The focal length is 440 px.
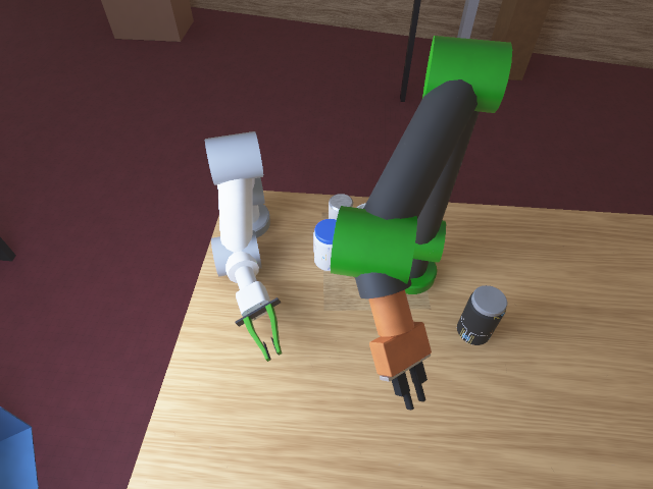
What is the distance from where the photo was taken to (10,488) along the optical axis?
4.634ft

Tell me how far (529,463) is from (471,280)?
17.51 inches

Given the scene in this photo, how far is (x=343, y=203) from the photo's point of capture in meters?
1.172

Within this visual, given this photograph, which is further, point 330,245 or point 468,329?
point 330,245

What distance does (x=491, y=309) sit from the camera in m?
0.937

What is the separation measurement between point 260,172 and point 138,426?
1104mm

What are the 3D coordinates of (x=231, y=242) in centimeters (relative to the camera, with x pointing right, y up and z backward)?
(-23.5, 0.4, -108.2)

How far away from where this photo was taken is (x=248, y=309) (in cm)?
99.6

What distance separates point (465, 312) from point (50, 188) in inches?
89.02

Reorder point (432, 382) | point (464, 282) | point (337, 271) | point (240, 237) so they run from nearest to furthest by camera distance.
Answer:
point (337, 271)
point (432, 382)
point (240, 237)
point (464, 282)

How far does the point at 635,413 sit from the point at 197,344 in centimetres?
97.8

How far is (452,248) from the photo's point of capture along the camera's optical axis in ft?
4.044

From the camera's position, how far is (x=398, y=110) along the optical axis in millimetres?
2808

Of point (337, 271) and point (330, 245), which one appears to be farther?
point (330, 245)

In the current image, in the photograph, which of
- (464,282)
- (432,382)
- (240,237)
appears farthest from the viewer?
(464,282)

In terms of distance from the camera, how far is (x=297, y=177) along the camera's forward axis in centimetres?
238.9

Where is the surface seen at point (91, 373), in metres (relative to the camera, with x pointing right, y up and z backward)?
(-0.893, -0.490, -1.669)

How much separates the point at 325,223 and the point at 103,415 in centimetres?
112.8

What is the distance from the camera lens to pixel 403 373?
0.647 m

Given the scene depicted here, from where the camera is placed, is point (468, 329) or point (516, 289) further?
point (516, 289)

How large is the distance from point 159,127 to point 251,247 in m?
1.916

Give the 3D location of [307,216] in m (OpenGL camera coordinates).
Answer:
(-0.056, 0.084, -1.308)

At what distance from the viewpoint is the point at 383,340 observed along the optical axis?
63.3cm
